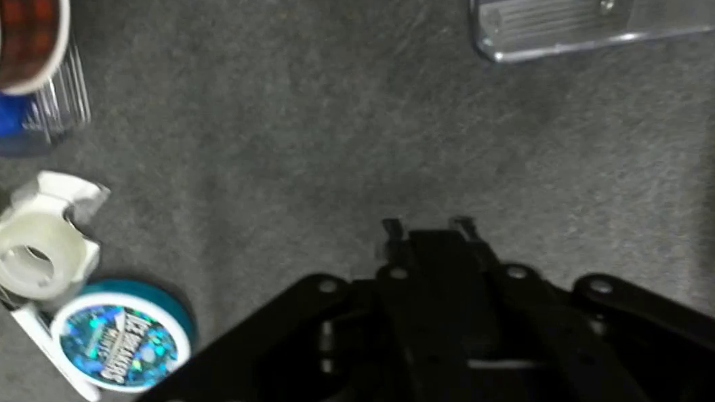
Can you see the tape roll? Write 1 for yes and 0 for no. 1
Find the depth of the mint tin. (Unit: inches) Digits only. 10.6
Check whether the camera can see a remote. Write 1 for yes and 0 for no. 0
